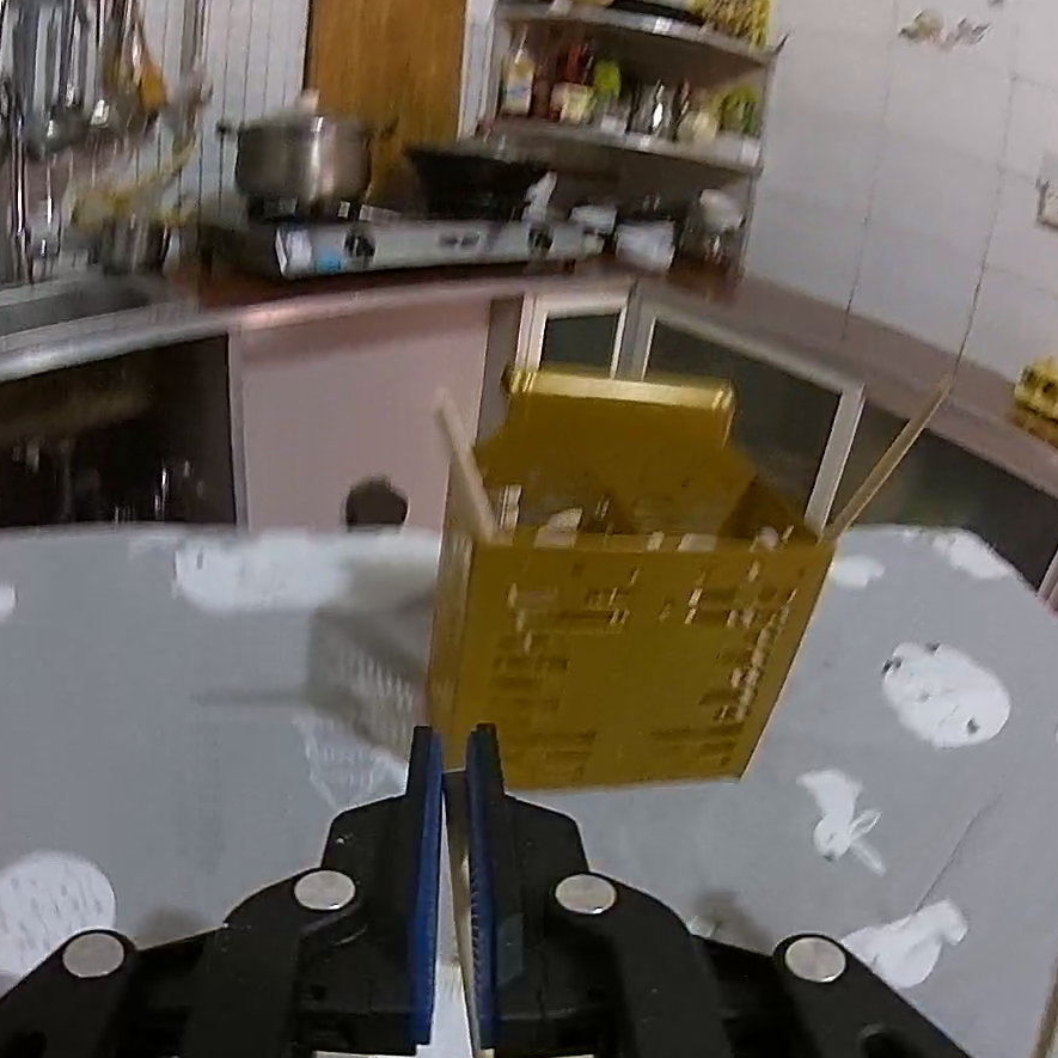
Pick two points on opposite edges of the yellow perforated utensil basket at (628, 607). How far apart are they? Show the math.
Physical size ≈ 18.0 cm
Edge pixels: (619, 783), (648, 381)
Size in the image = √((648 − 619)² + (783 − 381)²) = 403 px
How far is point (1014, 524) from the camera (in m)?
1.027
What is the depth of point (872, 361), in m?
1.141
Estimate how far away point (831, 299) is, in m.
1.645
